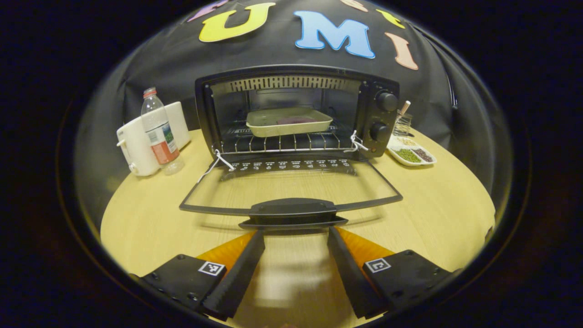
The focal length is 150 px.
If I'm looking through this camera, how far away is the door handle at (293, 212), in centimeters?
14.1cm

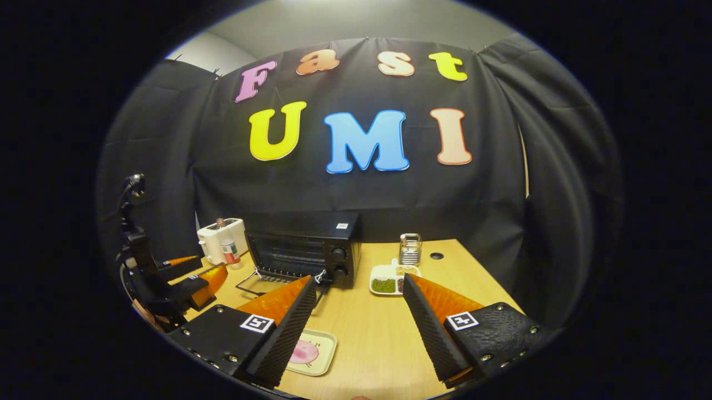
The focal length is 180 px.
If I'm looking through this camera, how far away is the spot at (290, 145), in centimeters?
73.2cm

